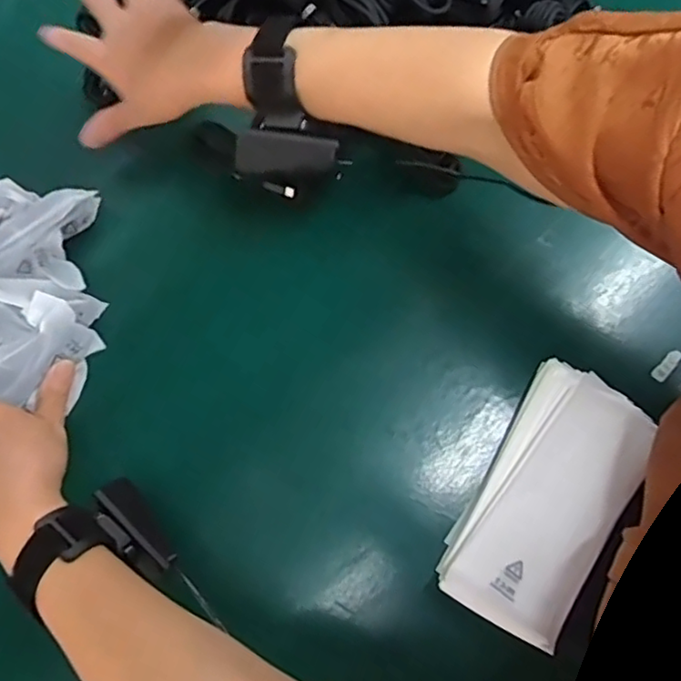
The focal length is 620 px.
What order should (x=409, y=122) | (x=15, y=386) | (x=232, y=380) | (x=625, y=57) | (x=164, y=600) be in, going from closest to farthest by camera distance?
(x=625, y=57) → (x=164, y=600) → (x=409, y=122) → (x=15, y=386) → (x=232, y=380)

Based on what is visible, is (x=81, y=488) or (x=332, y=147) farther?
(x=81, y=488)

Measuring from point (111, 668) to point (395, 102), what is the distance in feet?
1.166

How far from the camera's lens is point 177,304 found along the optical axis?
57.5 centimetres

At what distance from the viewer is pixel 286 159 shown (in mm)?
427

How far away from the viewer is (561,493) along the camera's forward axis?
0.440 meters

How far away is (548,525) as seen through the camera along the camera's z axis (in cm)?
43.3

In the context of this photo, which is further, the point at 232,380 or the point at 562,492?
the point at 232,380

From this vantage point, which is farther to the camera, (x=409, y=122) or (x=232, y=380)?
(x=232, y=380)

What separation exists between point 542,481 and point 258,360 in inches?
11.77

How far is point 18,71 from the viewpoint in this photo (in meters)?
0.608

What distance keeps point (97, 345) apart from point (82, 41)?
234 millimetres

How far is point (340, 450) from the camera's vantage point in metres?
0.650

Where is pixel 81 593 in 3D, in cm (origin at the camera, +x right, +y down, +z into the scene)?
(-13.8, 13.4, 32.9)

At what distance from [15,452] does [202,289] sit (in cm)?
23.7

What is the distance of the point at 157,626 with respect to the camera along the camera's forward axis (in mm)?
325

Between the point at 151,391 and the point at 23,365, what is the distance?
13.3 cm

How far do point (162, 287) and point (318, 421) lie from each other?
20.9 centimetres

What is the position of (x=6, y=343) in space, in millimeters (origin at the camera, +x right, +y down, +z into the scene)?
(-238, 2, 442)

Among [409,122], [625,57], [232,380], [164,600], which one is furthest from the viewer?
[232,380]

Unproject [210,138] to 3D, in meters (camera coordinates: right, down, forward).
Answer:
(-0.109, -0.169, 0.520)

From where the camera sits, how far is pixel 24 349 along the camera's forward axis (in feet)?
1.442

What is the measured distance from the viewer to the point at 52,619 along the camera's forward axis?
340 millimetres
